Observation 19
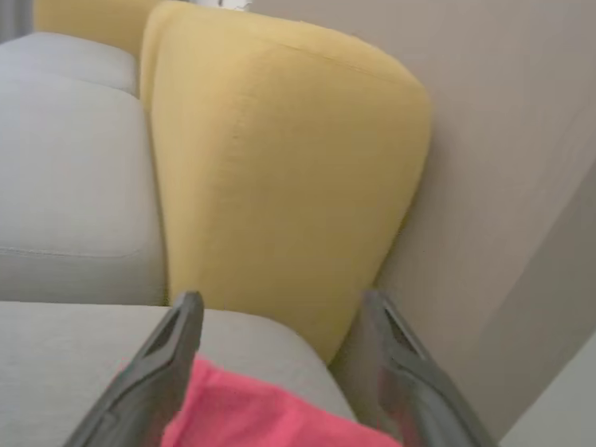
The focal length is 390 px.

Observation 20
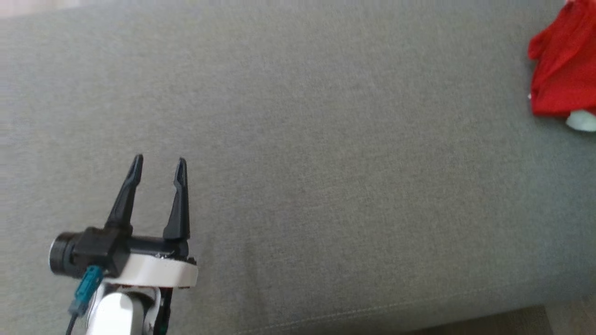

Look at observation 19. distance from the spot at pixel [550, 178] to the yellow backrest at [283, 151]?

about 11.3 in

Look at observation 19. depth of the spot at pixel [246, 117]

about 18.0 in

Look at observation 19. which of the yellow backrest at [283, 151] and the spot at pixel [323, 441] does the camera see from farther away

the yellow backrest at [283, 151]

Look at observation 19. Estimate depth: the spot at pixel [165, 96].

about 38.7 in

